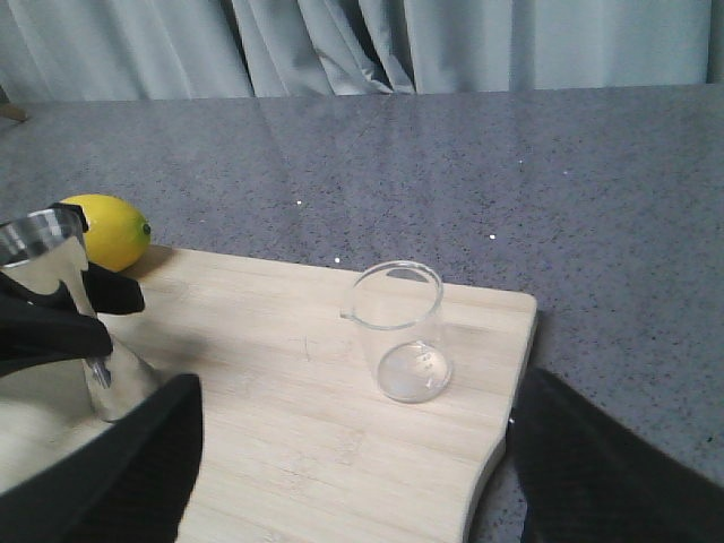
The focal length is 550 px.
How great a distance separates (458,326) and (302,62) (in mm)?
476

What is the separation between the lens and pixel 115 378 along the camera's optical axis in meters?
0.314

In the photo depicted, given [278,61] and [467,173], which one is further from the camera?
[278,61]

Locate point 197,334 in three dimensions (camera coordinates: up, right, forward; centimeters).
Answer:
(-5.0, -11.2, 37.0)

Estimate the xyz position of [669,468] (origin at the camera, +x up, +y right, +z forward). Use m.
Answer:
(-0.029, 0.042, 0.078)

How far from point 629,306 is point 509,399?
11.2 centimetres

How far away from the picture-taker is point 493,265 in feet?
1.289

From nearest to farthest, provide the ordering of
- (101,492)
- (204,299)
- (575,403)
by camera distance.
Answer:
(101,492) < (575,403) < (204,299)

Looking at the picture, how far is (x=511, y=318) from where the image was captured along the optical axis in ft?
1.066

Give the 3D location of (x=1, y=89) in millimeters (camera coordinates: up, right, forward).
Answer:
(280, -602, 921)

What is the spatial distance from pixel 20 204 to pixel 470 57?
1.741 feet

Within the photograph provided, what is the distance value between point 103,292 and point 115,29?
2.060 feet

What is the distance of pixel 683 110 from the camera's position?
50.5 cm

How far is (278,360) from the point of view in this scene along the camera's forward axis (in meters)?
0.337

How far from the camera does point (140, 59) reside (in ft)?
2.613

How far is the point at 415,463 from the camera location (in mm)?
266

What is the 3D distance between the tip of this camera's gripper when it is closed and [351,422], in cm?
18.3

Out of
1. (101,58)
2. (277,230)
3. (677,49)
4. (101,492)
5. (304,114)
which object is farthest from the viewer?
(101,58)

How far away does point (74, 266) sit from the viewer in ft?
0.904

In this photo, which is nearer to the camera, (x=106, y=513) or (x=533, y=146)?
(x=106, y=513)

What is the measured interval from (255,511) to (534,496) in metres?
0.192

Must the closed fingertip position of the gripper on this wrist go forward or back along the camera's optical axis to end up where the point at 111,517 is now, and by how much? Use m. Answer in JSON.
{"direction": "back", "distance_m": 0.043}

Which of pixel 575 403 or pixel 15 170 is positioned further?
pixel 15 170

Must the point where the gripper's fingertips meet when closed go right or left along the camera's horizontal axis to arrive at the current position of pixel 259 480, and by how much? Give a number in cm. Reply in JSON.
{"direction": "left", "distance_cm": 5.3}

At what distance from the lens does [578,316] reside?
341mm

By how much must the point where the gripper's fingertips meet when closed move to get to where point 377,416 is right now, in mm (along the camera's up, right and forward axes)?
(-51, 5, 174)

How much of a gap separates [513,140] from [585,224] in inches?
5.81
